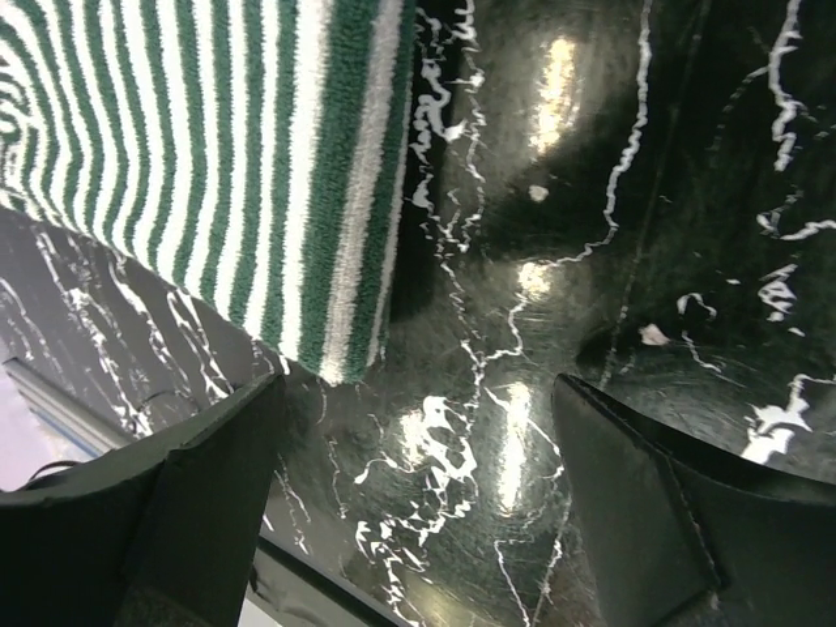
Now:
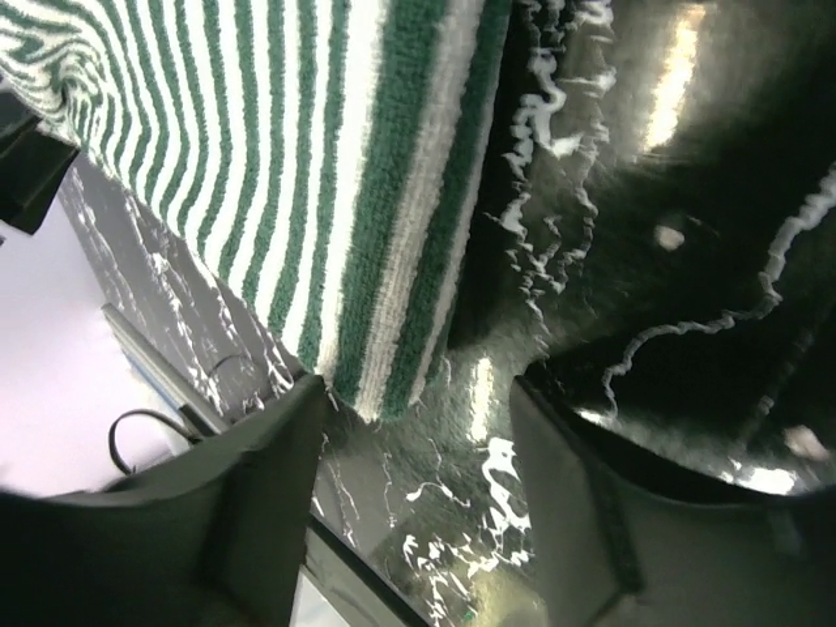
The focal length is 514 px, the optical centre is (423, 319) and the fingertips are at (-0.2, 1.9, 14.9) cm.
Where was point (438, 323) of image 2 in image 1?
[385, 283]
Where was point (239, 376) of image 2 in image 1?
[175, 402]
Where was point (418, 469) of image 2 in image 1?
[363, 448]
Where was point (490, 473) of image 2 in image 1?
[428, 432]
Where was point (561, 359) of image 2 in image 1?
[473, 310]
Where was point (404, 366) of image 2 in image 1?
[362, 325]
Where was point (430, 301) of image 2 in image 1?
[378, 260]
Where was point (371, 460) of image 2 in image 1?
[317, 453]
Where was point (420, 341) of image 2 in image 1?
[373, 299]
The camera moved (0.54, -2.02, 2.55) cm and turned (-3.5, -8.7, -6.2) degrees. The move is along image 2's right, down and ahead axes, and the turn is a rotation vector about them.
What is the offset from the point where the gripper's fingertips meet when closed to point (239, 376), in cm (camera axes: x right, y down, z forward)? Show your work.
Match in image 1: (175, 402)
Lens distortion: small
Without the rotation = (175, 402) rotated by (3.5, 8.7, 6.2) degrees = (261, 345)
Shift in y = 345 − 376 = -31 px
Pixels from centre = 345 − 319 = 26 px
Depth = (focal length × move down − pixels from centre × move ahead) / shift = (514 × (-2.02) − 26 × 2.55) / (-31) = (-1038.28 − 66.3) / (-31) = -1104.58 / (-31) = 35.6 cm
Right of the camera ≈ -12.8 cm
Down from the camera ≈ 4.1 cm
Offset = (right, down, depth) − fingertips = (-12.8, 4.1, 35.6) − (-0.2, 1.9, 14.9) = (-12.6, 2.2, 20.7) cm
If I closed now, would that point be between the fingertips? no
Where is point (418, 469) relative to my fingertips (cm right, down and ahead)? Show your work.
Match in image 1: (363, 448)
Lens distortion: small
Without the rotation = (363, 448) rotated by (3.5, 8.7, 6.2) degrees = (430, 411)
Shift in y = 411 − 469 = -58 px
Pixels from centre = 411 − 319 = 92 px
Depth = (focal length × move down − pixels from centre × move ahead) / shift = (514 × (-2.02) − 92 × 2.55) / (-58) = (-1038.28 − 234.6) / (-58) = -1272.88 / (-58) = 21.9 cm
Right of the camera = (x − centre x) × depth / focal length = (418 − 423) × 21.9 / 514 = -0.2 cm
Down from the camera = (y − centre y) × depth / focal length = (469 − 319) × 21.9 / 514 = 6.4 cm
Offset = (right, down, depth) − fingertips = (-0.2, 6.4, 21.9) − (-0.2, 1.9, 14.9) = (0.0, 4.5, 7.0) cm
If I closed now, would that point be between the fingertips? no
